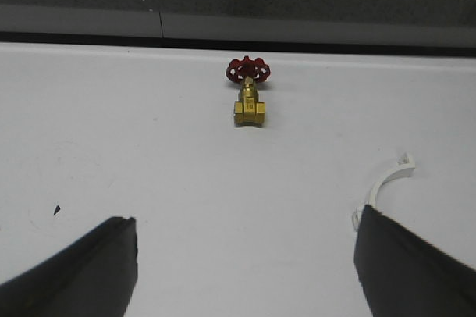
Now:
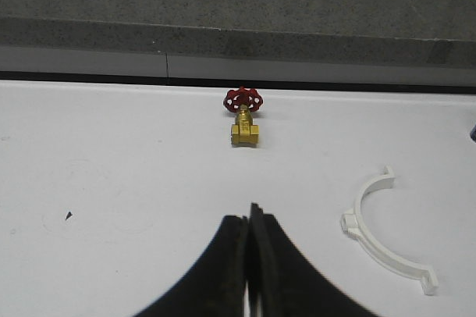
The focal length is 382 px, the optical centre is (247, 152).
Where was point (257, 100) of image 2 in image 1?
[264, 70]
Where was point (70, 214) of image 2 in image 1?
[58, 208]
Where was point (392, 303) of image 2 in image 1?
hidden
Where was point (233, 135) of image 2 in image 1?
[236, 114]
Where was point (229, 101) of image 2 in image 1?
[233, 71]
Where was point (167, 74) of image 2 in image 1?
[161, 34]
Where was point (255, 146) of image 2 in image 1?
[261, 125]
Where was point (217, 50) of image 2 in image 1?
[218, 8]
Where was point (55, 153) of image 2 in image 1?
[39, 134]
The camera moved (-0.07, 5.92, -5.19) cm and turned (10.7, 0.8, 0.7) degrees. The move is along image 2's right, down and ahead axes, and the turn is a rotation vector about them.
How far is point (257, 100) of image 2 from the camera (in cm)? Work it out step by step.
Same point in image 1: (264, 70)
Lens distortion: small
Corrected for the turn = (264, 70) rotated by (-10.7, -0.8, -0.7) degrees = (258, 142)
Parallax in y = 142 - 100 = 42 px
Pixels from centre = 142 - 152 = -10 px
Depth = (focal length * move down - pixels from centre * move ahead) / parallax = (382 * 5.92 - (-10) * (-5.19)) / 42 = (2261.44 - 51.9) / 42 = 2209.54 / 42 = 52.6 cm
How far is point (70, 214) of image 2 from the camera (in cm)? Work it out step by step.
Same point in image 1: (58, 208)
Lens distortion: small
Corrected for the turn = (58, 208) rotated by (-10.7, -0.8, -0.7) degrees = (43, 287)
Parallax in y = 287 - 214 = 73 px
Pixels from centre = 287 - 152 = 135 px
Depth = (focal length * move down - pixels from centre * move ahead) / parallax = (382 * 5.92 - 135 * (-5.19)) / 73 = (2261.44 - (-700.65)) / 73 = 2962.09 / 73 = 40.6 cm
